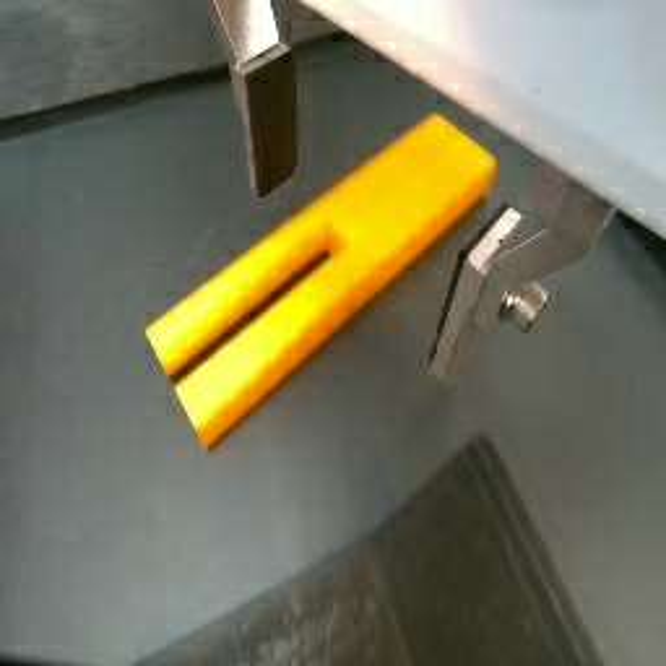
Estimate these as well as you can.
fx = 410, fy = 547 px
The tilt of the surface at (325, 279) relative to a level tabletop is 1 deg.
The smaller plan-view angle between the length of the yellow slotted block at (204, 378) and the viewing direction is 50 deg.
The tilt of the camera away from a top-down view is 35 deg.
